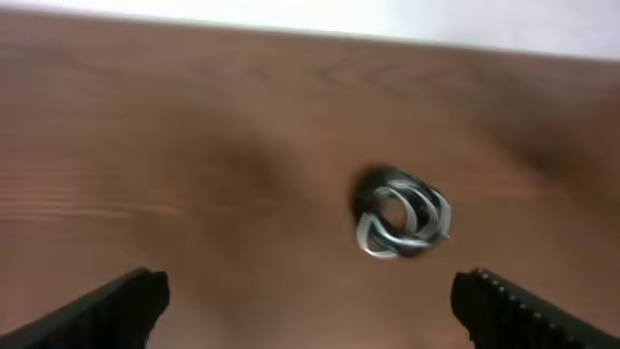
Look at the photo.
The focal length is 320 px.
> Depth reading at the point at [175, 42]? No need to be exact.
Roughly 52 cm.
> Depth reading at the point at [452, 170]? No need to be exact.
Roughly 51 cm.
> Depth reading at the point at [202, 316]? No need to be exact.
Roughly 35 cm.
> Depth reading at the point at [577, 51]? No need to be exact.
Roughly 73 cm.
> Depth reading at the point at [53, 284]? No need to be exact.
Roughly 33 cm.
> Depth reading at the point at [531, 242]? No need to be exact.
Roughly 48 cm.
